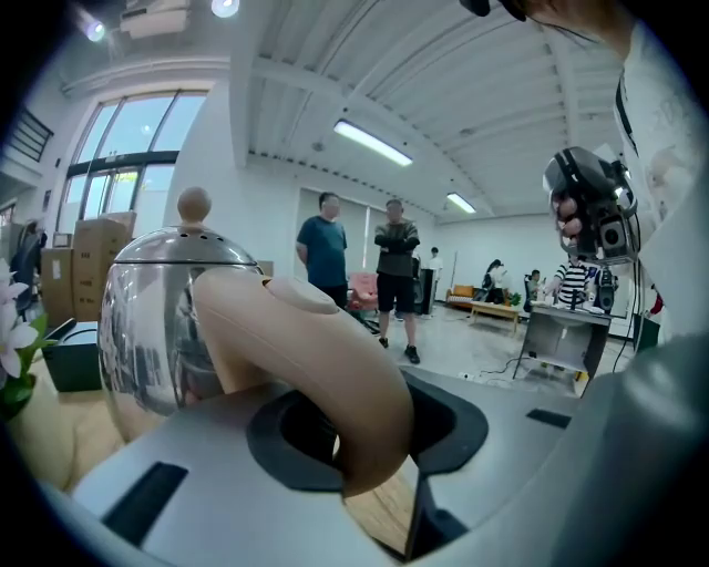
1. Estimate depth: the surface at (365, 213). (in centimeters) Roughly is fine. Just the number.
395
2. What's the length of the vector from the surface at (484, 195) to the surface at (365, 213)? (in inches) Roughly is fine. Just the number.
115
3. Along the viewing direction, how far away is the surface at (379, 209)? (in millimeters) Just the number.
4122
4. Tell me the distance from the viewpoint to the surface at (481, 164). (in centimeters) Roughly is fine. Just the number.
210
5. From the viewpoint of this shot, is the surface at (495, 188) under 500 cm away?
Yes.
